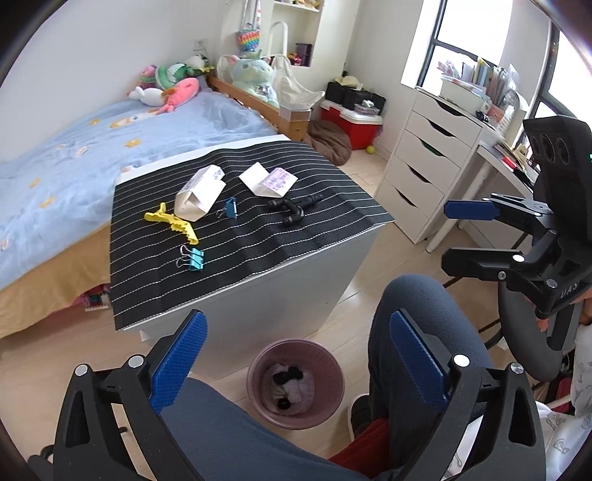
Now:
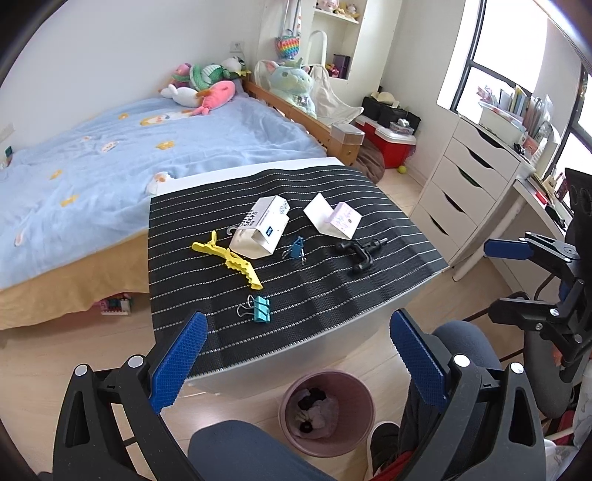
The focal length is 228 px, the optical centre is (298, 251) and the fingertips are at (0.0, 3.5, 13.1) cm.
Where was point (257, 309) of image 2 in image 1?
[192, 259]
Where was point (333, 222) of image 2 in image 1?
[266, 183]
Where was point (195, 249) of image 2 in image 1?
[147, 219]
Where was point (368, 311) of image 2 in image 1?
[298, 258]
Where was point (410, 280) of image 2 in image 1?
[346, 231]
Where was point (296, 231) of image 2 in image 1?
[234, 195]
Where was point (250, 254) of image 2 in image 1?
[191, 217]
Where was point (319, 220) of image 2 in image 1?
[254, 184]
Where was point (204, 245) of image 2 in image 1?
[153, 214]
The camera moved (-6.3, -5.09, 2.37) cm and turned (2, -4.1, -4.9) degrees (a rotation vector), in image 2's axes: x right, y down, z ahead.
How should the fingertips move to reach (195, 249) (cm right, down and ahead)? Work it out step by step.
Match in image 1: (147, 219)
Lens distortion: too large to triangulate
Depth ~ 26.8 cm
Right of the camera ~ -13.0 cm
Down from the camera ~ -0.2 cm
From the fingertips = (right, down, depth) - fingertips = (-13.0, -0.2, 26.8) - (0.0, 3.5, 13.1) = (-13.0, -3.7, 13.7) cm
Between the fingers? no
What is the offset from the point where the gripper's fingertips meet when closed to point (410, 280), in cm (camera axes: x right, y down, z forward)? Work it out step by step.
Match in image 1: (346, 231)
Lens distortion: too large to triangulate
Depth ~ 29.0 cm
Right of the camera ~ 15.5 cm
Down from the camera ~ 4.1 cm
From the fingertips = (right, down, depth) - fingertips = (15.5, 4.1, 29.0) - (0.0, 3.5, 13.1) = (15.5, 0.6, 15.9) cm
Between the fingers? no
